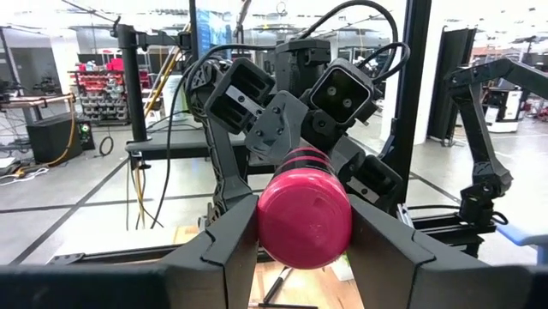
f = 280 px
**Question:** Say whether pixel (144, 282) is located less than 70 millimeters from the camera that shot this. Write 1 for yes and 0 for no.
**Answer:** 1

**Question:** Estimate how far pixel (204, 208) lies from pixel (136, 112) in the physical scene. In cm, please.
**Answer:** Roughly 176.2 centimeters.

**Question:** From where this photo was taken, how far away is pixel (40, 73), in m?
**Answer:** Roughly 4.558 meters from the viewpoint.

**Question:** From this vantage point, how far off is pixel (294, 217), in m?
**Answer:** Close to 0.091 meters.

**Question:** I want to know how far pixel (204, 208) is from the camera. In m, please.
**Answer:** It's about 2.613 meters away.

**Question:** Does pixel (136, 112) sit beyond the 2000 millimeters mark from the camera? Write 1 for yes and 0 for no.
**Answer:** 0

